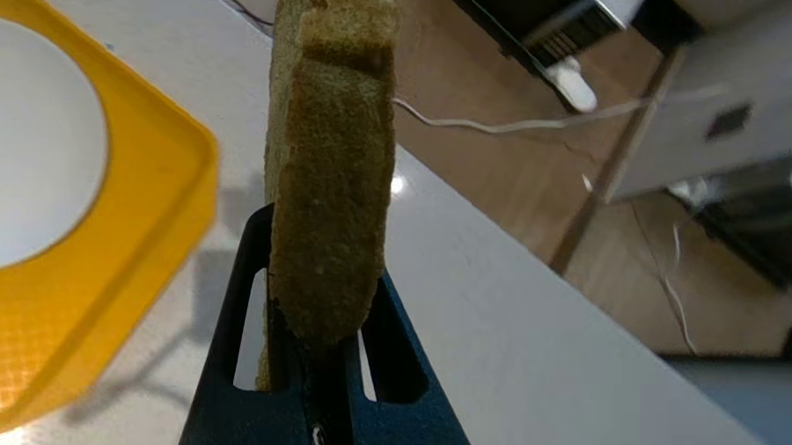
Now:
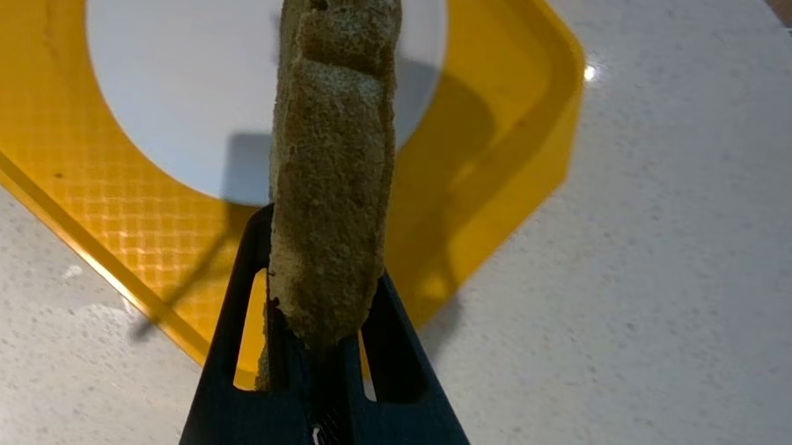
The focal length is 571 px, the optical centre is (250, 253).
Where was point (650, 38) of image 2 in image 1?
[264, 125]
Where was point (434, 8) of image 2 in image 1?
[93, 117]
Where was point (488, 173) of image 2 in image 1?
[159, 227]
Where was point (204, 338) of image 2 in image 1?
out of view
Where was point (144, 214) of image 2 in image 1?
out of view
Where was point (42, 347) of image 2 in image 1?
out of view
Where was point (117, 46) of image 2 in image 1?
out of view
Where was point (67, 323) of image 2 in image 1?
out of view
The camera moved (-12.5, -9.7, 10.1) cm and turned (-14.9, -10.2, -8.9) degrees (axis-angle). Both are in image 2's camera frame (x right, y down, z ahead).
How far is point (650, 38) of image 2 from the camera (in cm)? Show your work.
Same point in image 1: (264, 125)
Lens distortion: small
Without the rotation = (264, 125) rotated by (14.9, 10.2, 8.9) degrees = (409, -37)
Shift in x = 409 − 650 = -241 px
Pixels from centre = 409 − 250 = 159 px
Depth = (focal length × move right − pixels from centre × move ahead) ÷ shift = (571 × (-12.5) − 159 × 10.1) ÷ (-241) = (-7137.5 − 1605.9) ÷ (-241) = -8743.4 ÷ (-241) = 36.3 cm
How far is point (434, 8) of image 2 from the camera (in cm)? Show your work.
Same point in image 1: (93, 117)
Lens distortion: small
Without the rotation = (93, 117) rotated by (14.9, 10.2, 8.9) degrees = (224, -64)
Shift in x = 224 − 434 = -210 px
Pixels from centre = 224 − 250 = -26 px
Depth = (focal length × move right − pixels from centre × move ahead) ÷ shift = (571 × (-12.5) − (-26) × 10.1) ÷ (-210) = (-7137.5 − (-262.6)) ÷ (-210) = -6874.9 ÷ (-210) = 32.7 cm
